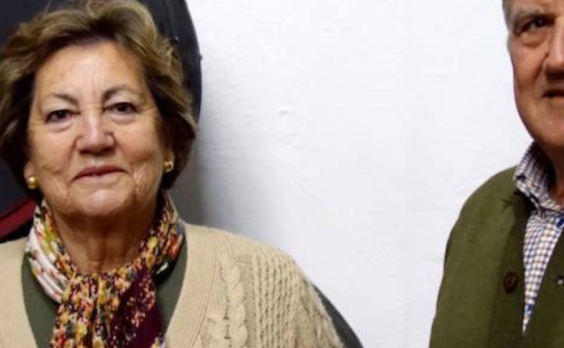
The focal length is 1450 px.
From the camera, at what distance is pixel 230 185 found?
3094 millimetres

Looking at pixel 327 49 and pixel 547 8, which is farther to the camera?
pixel 327 49

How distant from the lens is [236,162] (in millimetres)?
3092

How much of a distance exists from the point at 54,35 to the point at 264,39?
1.07 metres

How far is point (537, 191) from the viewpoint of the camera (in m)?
1.65

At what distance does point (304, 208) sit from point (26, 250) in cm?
105

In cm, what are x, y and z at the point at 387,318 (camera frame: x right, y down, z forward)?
(22, 30, 304)

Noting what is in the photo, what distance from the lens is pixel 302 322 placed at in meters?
2.03

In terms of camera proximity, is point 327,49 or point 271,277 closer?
point 271,277

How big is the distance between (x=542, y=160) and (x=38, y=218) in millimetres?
780

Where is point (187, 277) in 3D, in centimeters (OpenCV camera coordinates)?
(-13, 15, 204)

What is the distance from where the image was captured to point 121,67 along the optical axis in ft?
6.76

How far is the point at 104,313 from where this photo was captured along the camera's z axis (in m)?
1.95

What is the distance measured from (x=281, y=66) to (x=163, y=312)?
1.18m

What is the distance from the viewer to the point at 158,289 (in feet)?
6.69

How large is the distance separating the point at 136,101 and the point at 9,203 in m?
0.42

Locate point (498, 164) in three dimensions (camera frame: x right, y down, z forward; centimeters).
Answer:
(45, -2, 301)

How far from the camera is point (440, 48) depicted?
3.04 metres

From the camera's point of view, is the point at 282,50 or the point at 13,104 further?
the point at 282,50

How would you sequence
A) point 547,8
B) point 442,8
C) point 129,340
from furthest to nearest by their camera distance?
1. point 442,8
2. point 129,340
3. point 547,8

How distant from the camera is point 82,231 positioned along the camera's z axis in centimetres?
205

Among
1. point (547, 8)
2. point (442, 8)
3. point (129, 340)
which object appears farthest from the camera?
point (442, 8)

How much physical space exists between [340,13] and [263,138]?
0.31 m
